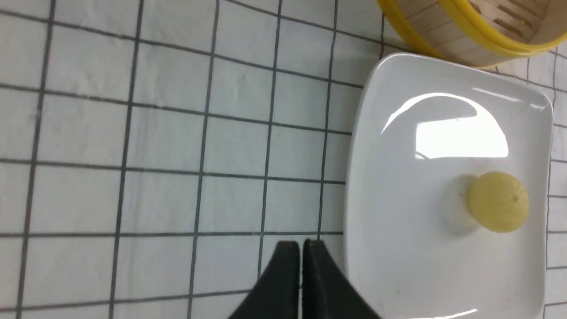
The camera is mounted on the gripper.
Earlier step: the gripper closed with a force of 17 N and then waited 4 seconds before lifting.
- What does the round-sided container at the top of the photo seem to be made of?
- Bamboo or wood
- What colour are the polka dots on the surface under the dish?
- There are no polka dots; it has grid lines.
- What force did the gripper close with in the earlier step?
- The gripper closed with a force of 17 N.
- Estimate depth: point 522,13. A rough figure will do. Reply in plain English.
- Looks like 37 cm.
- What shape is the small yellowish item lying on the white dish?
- Roughly round
- Work out whether point 64,245 or the plate seen at 399,265 is the more distant one. Reply in plain English.
- Farther: the plate seen at 399,265
- Pick the farther one: point 510,126 or point 221,191. Reply in plain English.
- Probably point 510,126.
